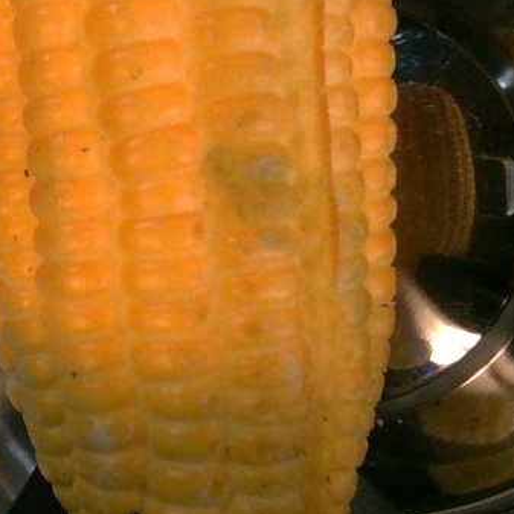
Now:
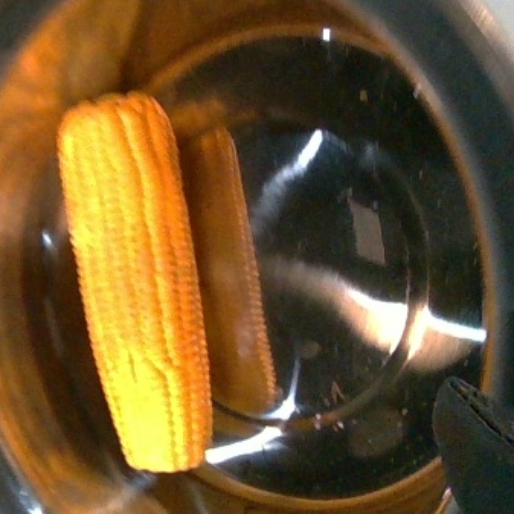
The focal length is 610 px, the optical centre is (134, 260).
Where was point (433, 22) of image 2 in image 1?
out of view
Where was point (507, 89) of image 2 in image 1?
out of view
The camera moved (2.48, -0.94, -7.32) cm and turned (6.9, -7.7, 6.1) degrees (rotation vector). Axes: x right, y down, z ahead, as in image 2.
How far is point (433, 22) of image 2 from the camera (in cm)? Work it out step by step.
Match in image 1: out of view, so can't triangulate
Depth ≈ 12.0 cm
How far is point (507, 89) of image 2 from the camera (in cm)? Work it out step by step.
Match in image 1: out of view, so can't triangulate
Depth ≈ 11.2 cm
